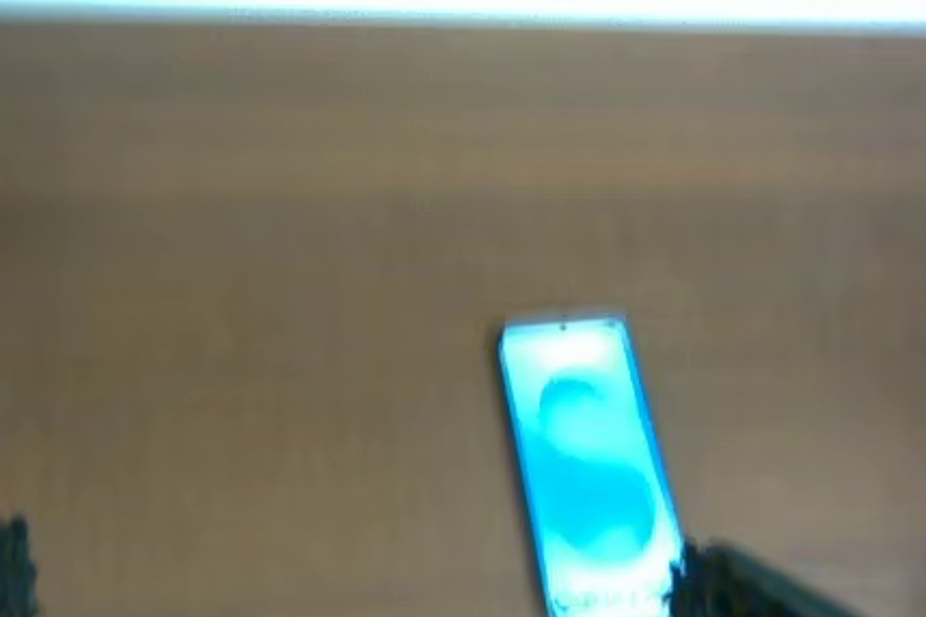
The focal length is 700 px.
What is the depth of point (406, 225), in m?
0.428
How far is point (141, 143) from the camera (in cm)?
44.1
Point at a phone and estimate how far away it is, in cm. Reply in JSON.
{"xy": [605, 525], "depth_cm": 35.4}
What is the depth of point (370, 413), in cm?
38.1
